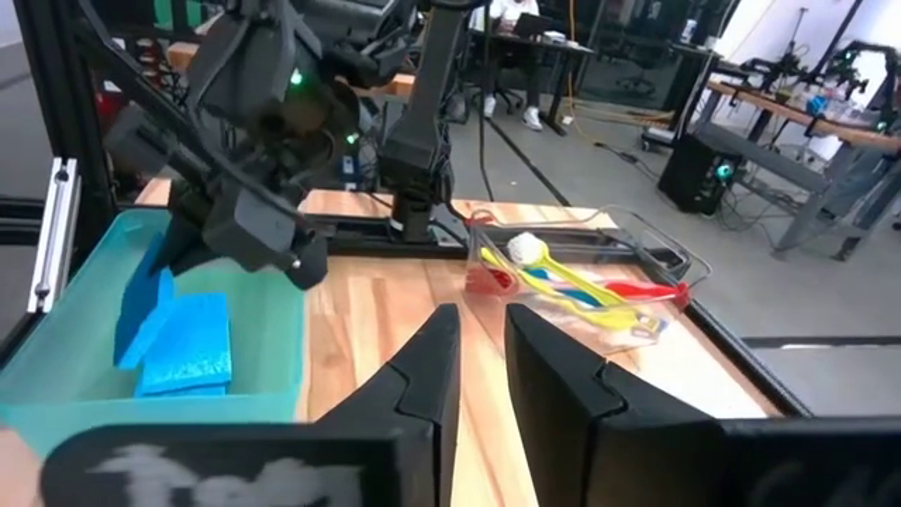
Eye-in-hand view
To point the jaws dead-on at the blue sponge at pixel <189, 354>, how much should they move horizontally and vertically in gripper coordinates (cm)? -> 21.8 cm left, then 15.1 cm down.
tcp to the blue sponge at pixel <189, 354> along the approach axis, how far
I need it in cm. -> Approximately 21.6 cm.
